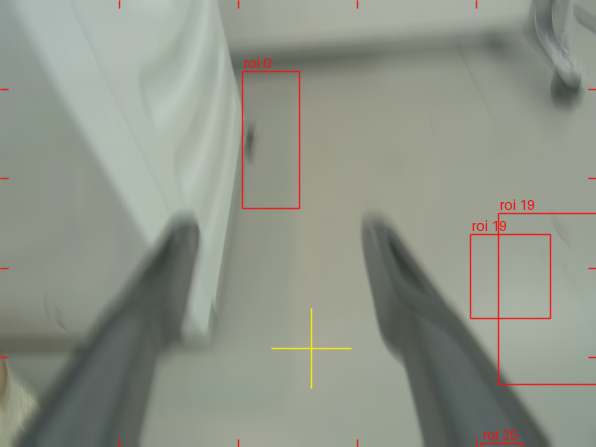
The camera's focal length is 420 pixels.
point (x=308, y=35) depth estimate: 34.9 inches
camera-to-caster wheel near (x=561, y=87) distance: 31.2 inches
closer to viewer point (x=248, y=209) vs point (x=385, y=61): Point (x=248, y=209)
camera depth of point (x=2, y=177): 11.7 inches
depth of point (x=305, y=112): 34.6 inches
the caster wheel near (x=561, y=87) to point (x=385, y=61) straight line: 14.3 inches
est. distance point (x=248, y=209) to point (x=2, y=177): 16.8 inches
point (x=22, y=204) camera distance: 12.5 inches
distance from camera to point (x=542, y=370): 19.1 inches
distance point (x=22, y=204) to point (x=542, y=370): 21.9 inches
